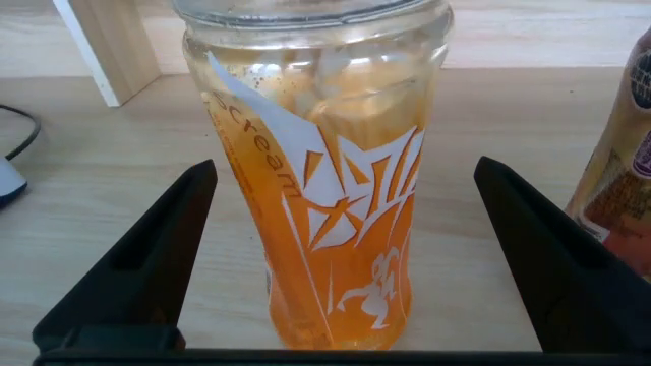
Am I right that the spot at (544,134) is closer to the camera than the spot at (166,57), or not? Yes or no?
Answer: yes
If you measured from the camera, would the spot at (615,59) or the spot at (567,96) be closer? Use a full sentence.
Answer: In the depth comparison of the spot at (615,59) and the spot at (567,96), the closer one is the spot at (567,96).
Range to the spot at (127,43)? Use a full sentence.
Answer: The spot at (127,43) appears at a camera distance of 0.43m.
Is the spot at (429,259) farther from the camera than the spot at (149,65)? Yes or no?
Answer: no
